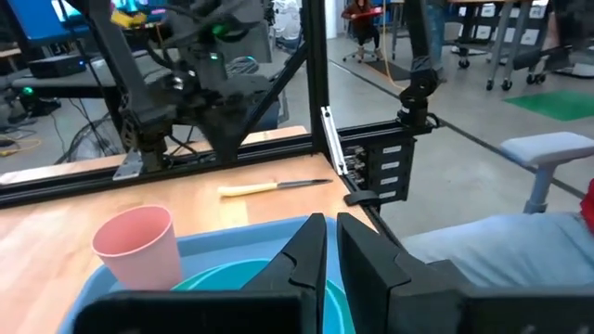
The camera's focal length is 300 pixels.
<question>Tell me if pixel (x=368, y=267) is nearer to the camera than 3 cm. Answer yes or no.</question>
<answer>No</answer>
